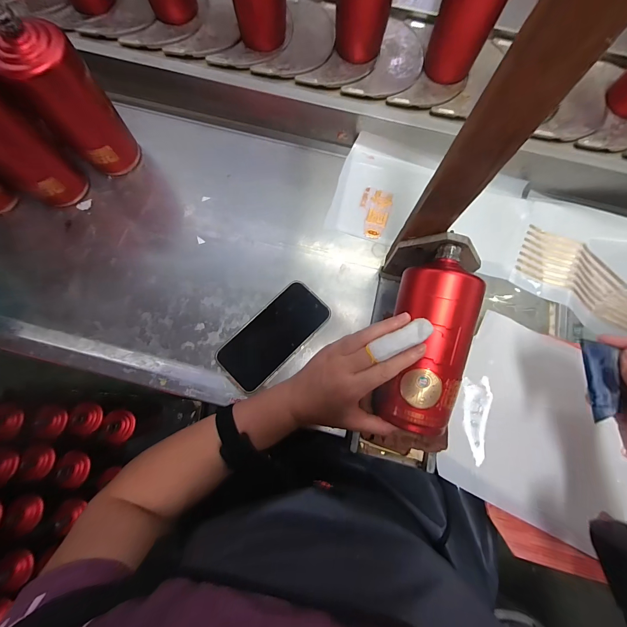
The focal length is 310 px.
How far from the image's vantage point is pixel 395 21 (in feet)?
1.72

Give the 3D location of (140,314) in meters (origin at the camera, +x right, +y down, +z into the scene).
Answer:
(-0.245, 0.001, 0.434)

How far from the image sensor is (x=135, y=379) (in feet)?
1.31

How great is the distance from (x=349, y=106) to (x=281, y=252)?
26.4cm

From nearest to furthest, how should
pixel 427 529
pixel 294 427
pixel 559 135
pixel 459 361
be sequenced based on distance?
pixel 459 361, pixel 294 427, pixel 427 529, pixel 559 135

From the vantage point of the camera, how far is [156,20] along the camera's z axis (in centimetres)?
51.4

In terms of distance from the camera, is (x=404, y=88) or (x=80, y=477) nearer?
(x=404, y=88)

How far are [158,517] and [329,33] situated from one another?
73.9 cm

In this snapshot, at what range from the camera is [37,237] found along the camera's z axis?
463 mm

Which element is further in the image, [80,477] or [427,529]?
[80,477]

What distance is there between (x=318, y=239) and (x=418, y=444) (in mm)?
308

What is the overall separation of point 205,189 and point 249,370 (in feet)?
0.97

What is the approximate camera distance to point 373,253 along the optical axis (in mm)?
457

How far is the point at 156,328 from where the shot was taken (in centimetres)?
42.5

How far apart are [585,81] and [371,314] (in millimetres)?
536

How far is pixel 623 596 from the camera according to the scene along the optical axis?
27.9 cm

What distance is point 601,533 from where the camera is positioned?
0.29 meters

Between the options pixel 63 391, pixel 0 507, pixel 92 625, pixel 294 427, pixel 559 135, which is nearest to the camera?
pixel 92 625

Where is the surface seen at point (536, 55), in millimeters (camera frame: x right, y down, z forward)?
(122, -141, 168)

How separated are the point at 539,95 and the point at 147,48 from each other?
23.43 inches

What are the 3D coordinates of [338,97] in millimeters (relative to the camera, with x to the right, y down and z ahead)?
(39, -346, 490)

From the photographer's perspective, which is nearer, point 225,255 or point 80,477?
point 225,255

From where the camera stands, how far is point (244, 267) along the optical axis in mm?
444
